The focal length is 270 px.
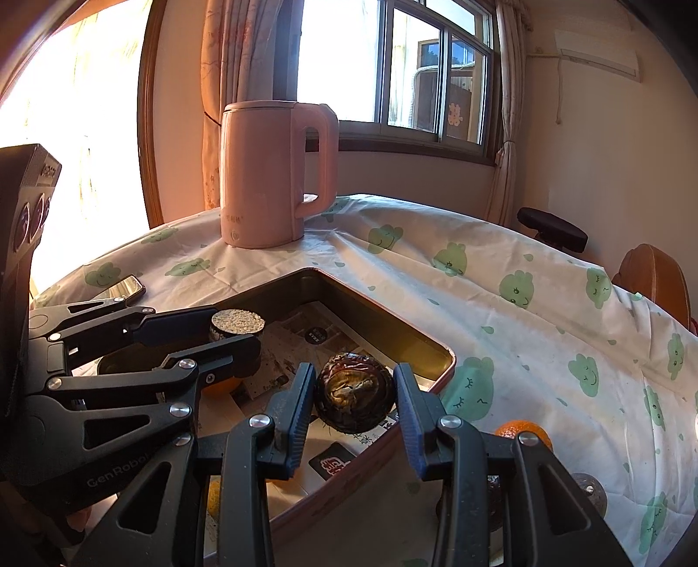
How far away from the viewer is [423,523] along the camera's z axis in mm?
104

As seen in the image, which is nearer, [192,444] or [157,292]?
[192,444]

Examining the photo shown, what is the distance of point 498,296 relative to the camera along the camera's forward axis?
0.919 ft

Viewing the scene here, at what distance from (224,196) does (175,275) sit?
139 mm

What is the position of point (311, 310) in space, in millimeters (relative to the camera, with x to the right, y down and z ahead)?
(-37, 9, 245)

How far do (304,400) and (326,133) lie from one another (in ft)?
1.07

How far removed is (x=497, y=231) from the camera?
0.32m

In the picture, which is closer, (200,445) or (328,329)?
(200,445)

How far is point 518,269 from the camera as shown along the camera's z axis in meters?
0.28

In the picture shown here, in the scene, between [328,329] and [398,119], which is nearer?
[328,329]

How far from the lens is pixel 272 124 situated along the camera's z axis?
0.28m

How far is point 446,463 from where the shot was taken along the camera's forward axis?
2.47 inches

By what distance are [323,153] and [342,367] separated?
0.30 metres

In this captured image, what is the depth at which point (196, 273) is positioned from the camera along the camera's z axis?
30.6 cm

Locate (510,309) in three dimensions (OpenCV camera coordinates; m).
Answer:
(0.179, 0.010, 0.265)

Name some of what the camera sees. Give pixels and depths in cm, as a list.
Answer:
- dark brown fruit (354, 398): 10.2 cm

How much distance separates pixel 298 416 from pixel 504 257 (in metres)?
0.31

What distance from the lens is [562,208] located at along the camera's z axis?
5.494 feet
